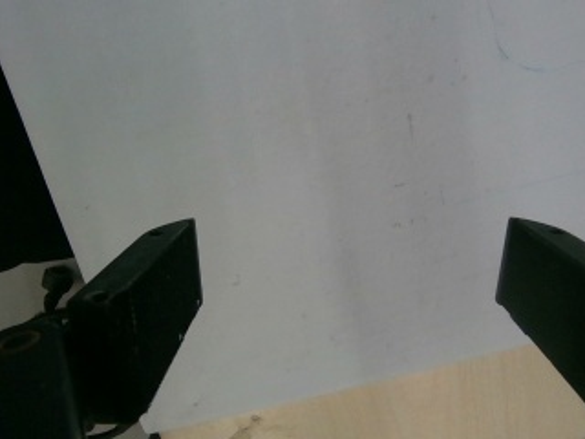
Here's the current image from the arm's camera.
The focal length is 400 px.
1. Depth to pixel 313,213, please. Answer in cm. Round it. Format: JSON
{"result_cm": 27}
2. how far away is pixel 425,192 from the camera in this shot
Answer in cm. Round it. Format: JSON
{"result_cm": 26}
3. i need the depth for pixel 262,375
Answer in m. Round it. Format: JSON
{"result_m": 0.29}
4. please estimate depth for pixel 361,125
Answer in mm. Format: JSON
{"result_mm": 254}
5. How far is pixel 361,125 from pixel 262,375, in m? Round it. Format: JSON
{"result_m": 0.19}
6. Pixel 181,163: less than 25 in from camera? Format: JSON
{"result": true}
